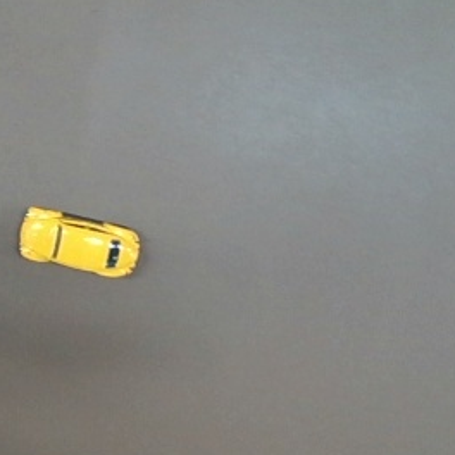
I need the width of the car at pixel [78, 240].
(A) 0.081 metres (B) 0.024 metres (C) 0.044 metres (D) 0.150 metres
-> (C) 0.044 metres
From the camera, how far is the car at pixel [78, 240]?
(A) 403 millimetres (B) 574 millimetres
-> (B) 574 millimetres
